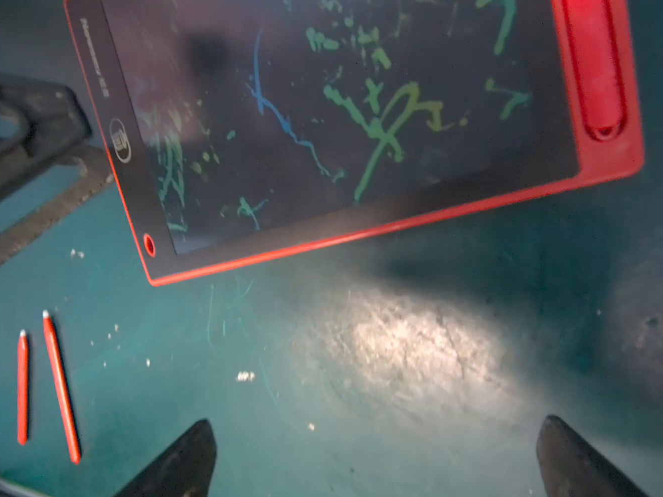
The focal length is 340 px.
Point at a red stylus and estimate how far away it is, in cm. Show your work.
Pixel: (47, 321)
Edge pixels: (45, 310), (77, 463)
Apparent span = sqrt((77 - 45)^2 + (463 - 310)^2) = 156 px
Real span ≈ 11.7 cm
Distance = focal length * real span / apparent span = 340 * 11.7 / 156 = 25.5 cm
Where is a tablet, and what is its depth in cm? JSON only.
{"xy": [316, 110], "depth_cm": 13.3}
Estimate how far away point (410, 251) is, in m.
0.130
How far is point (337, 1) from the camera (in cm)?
12.2
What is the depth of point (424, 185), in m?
0.123
